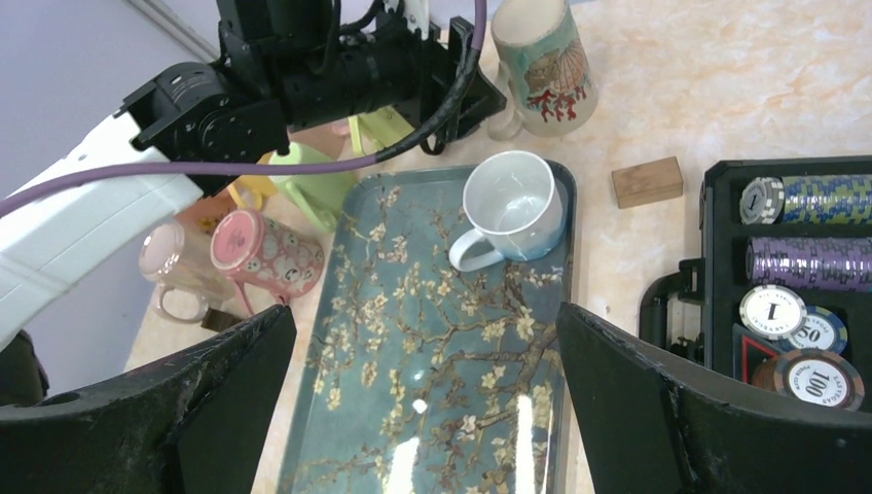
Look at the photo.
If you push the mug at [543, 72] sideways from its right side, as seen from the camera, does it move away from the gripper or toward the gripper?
toward the gripper
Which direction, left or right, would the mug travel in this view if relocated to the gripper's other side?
left
